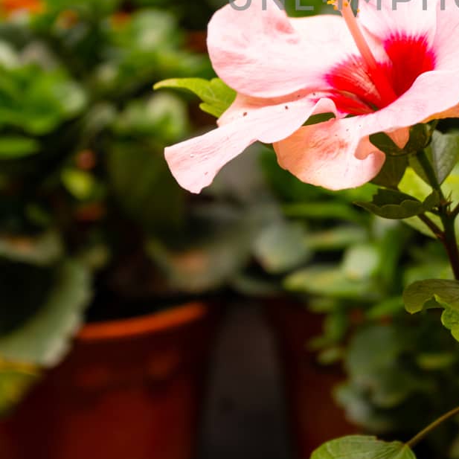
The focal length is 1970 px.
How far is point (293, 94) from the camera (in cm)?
61.5
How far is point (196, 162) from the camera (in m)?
0.593
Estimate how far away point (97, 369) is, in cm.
94.3
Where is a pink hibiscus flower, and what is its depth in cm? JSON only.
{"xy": [380, 53], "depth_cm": 62.9}
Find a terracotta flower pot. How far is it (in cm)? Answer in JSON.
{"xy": [306, 378], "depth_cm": 96.5}
